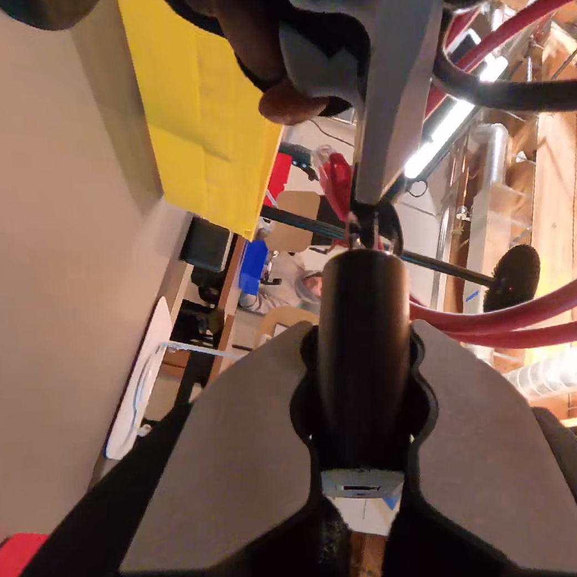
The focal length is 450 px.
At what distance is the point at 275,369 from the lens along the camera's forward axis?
10.4 centimetres

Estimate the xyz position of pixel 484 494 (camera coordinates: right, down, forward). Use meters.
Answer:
(0.032, 0.034, 0.066)

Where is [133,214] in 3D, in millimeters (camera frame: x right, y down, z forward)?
(-140, -64, 476)

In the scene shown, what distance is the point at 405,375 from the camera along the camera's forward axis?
0.322 feet

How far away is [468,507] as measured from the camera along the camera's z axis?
0.209 feet

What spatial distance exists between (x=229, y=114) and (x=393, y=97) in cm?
29.1

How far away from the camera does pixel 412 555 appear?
7.0 centimetres

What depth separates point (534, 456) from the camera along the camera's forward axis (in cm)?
7.1

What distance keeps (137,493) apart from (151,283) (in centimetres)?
55.0

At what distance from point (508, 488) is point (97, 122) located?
1.175 feet

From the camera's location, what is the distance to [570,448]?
7.2 cm

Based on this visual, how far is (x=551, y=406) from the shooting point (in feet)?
10.530

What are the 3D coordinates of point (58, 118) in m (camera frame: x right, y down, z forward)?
(-0.127, -0.092, 0.303)

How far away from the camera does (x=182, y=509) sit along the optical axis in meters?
0.071

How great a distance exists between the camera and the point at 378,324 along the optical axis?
100mm
